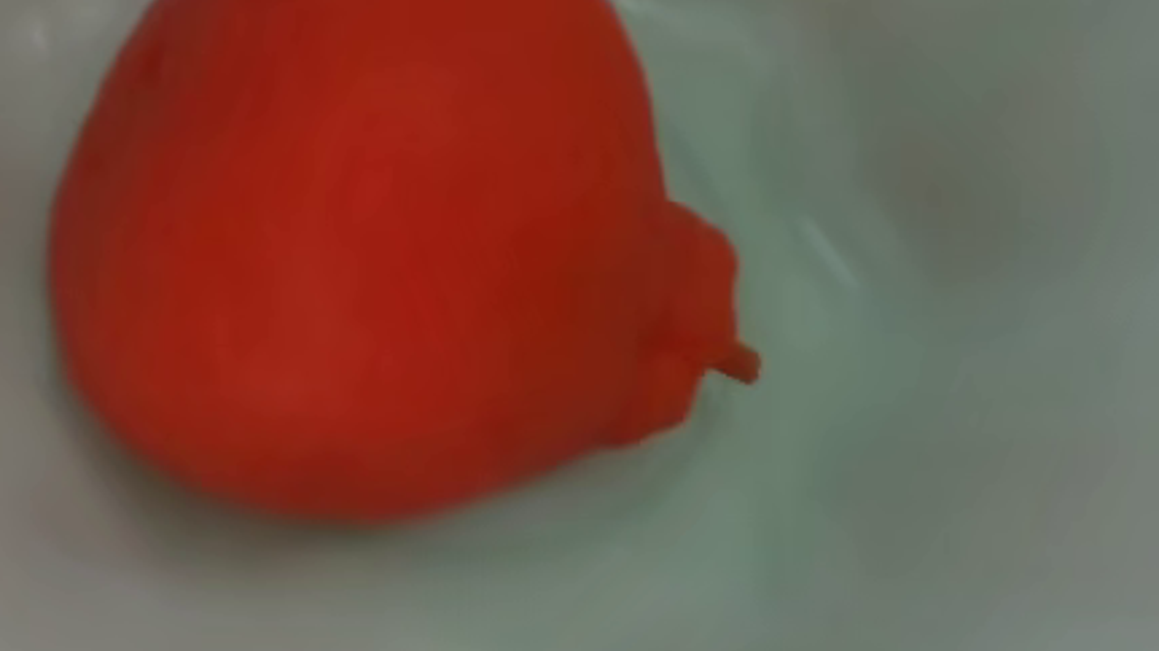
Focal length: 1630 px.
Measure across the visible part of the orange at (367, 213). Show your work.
Real size ≈ 8.0 cm
Edges: (61, 363), (644, 79)
Apparent size = sqrt((644 - 61)^2 + (363 - 79)^2) = 648 px
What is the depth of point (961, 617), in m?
0.232
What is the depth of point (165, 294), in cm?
18.7
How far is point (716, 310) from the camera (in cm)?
21.9
